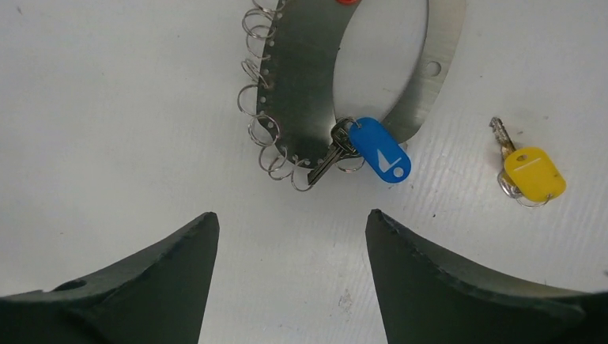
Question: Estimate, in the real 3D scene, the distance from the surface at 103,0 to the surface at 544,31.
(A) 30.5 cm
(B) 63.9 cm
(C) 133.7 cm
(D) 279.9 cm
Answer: A

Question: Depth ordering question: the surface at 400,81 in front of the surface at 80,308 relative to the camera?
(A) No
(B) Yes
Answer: A

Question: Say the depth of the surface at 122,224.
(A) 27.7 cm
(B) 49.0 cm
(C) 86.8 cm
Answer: A

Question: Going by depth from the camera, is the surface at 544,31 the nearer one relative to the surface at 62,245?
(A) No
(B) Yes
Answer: B

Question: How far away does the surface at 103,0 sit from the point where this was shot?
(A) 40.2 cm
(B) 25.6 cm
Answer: B

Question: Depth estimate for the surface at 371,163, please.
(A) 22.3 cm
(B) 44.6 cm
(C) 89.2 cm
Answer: A

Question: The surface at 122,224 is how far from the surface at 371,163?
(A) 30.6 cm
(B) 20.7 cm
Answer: B

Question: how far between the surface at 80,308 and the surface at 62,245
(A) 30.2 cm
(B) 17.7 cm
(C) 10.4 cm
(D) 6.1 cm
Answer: A

